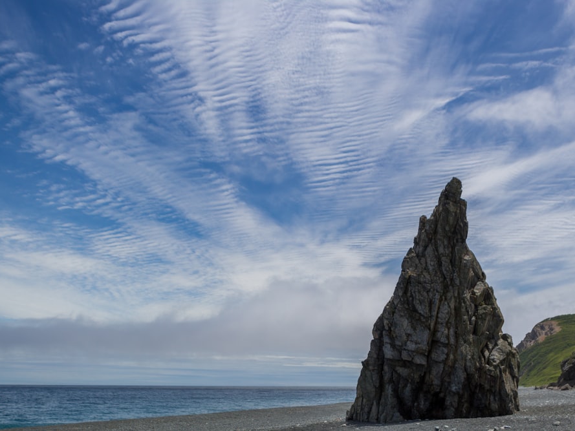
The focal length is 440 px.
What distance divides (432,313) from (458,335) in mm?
2997

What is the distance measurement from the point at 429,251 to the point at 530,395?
47397 mm

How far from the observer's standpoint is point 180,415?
67109 mm

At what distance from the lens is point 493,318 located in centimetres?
4419

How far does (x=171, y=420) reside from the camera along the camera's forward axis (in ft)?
189

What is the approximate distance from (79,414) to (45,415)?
534 centimetres

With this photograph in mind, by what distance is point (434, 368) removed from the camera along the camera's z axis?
40962mm

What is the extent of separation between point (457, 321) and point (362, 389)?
1112 centimetres

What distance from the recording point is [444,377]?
40731 millimetres

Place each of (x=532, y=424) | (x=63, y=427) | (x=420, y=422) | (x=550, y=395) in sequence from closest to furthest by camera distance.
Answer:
(x=532, y=424) < (x=420, y=422) < (x=63, y=427) < (x=550, y=395)

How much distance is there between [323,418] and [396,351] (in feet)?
67.9

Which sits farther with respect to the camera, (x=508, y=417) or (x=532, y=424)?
(x=508, y=417)

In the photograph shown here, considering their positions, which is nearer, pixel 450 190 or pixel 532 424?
pixel 532 424

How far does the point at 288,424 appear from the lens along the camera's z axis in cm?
5088

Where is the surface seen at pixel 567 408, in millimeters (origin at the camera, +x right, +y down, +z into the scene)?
(23741, 16365, 38149)

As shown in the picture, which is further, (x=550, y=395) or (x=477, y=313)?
(x=550, y=395)

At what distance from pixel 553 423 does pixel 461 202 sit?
24.6 meters

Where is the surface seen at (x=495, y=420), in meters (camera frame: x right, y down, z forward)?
(15.24, 15.08, 32.82)

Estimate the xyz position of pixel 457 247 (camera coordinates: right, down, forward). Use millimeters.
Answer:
(17149, 3213, 45119)

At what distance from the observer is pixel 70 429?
48.4m

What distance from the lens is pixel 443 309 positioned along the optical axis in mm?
42403

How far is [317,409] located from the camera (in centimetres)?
7702

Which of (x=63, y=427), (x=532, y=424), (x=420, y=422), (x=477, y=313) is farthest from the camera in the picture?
(x=63, y=427)
